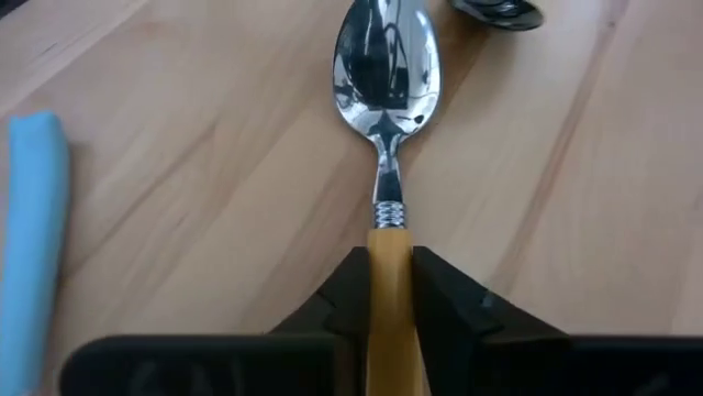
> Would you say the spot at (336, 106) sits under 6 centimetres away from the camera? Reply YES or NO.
NO
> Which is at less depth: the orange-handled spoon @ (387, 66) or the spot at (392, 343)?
the spot at (392, 343)
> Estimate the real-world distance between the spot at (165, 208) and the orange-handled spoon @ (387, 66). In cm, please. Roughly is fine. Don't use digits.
eight centimetres
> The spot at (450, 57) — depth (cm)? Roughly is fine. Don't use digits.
fourteen centimetres
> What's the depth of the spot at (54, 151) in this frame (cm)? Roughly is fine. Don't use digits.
eleven centimetres
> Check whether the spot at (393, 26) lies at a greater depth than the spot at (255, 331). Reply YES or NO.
YES
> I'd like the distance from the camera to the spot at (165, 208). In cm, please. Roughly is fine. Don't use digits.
eleven centimetres
